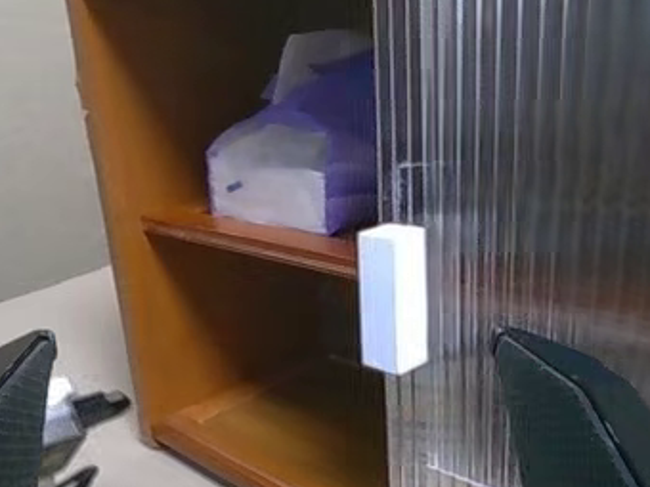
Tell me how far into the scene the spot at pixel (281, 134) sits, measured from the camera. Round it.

0.38 m from the camera.

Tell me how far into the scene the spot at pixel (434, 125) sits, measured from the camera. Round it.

0.28 m from the camera.

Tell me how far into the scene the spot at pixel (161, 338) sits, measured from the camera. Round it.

0.46 m from the camera.

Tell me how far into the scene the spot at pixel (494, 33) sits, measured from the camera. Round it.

0.26 m from the camera.

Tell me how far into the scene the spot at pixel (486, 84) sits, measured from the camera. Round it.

0.26 m from the camera.

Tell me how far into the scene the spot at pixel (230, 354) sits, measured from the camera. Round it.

0.50 m from the camera.

